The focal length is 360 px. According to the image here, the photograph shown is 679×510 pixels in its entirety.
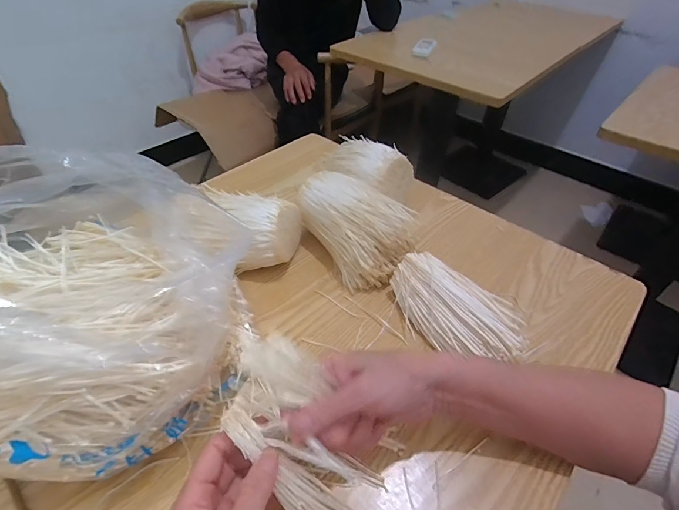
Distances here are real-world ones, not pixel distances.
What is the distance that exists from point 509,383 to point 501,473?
83 millimetres

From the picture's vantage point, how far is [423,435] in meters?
0.320

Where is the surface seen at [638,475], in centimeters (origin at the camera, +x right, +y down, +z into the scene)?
(23.6, 17.4, 28.6)

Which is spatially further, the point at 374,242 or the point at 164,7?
the point at 164,7

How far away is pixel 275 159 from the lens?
73.0 cm

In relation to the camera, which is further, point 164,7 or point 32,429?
point 164,7

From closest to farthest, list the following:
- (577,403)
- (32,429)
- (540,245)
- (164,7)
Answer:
(32,429), (577,403), (540,245), (164,7)

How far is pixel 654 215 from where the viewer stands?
181.6cm

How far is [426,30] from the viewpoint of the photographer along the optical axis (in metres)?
1.322

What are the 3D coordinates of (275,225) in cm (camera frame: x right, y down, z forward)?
(-7.3, -3.3, 41.6)

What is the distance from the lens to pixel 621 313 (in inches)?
16.82

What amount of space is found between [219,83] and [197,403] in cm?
176.6

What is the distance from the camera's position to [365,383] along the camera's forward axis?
0.255 meters

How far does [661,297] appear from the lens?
1363mm

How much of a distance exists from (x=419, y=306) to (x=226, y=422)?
22.6 centimetres

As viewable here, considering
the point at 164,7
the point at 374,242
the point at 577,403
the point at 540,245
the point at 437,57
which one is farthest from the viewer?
the point at 164,7

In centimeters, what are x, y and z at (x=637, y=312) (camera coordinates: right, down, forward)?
(35.9, 6.9, 43.9)

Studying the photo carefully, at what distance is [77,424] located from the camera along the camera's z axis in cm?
26.3

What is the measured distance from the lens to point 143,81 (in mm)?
1950

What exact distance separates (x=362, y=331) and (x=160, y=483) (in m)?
0.224

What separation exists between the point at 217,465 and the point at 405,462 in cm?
15.4

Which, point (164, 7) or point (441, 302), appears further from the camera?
point (164, 7)

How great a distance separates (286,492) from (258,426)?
0.164ft
